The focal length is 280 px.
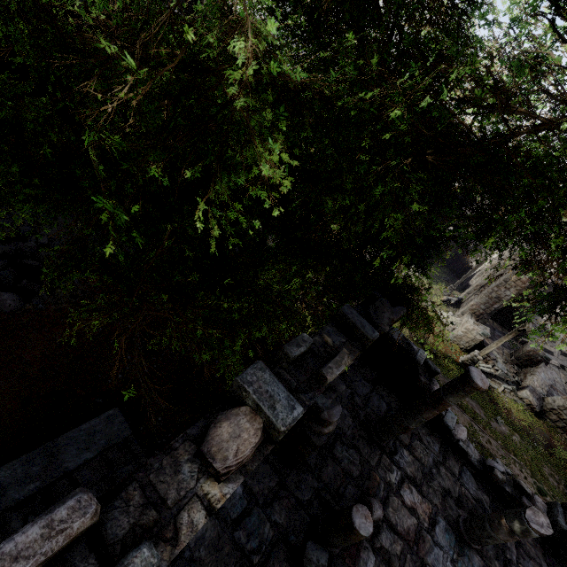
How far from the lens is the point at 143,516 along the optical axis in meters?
2.22

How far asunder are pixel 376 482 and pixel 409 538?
1.39m

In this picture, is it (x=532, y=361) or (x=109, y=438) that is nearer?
(x=109, y=438)

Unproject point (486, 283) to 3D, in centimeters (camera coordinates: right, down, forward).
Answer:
(1862, -4, 2597)

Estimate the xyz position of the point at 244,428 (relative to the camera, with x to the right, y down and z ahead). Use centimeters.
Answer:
(-39, 147, 288)

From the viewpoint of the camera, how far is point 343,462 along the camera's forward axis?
8242mm

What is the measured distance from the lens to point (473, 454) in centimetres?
1045

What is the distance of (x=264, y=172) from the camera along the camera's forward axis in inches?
81.8

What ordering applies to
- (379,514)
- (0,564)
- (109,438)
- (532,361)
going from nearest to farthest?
(0,564) → (109,438) → (379,514) → (532,361)

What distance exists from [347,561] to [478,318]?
2215cm

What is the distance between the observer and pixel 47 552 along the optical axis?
1.76 metres

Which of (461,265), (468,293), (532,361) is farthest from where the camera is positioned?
(461,265)

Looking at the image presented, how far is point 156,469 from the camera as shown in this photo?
2.46 metres

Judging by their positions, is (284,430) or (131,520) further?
(284,430)

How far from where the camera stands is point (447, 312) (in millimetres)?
23734

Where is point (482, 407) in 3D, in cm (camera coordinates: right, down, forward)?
(1143, 710, 1630)

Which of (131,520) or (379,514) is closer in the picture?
(131,520)

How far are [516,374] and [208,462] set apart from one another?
84.0 ft

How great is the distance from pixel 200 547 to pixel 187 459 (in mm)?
4738

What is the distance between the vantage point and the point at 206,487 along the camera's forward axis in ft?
8.34

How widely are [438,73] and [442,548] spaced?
1146 centimetres

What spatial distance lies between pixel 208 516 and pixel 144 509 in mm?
525

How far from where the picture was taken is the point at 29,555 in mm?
1705
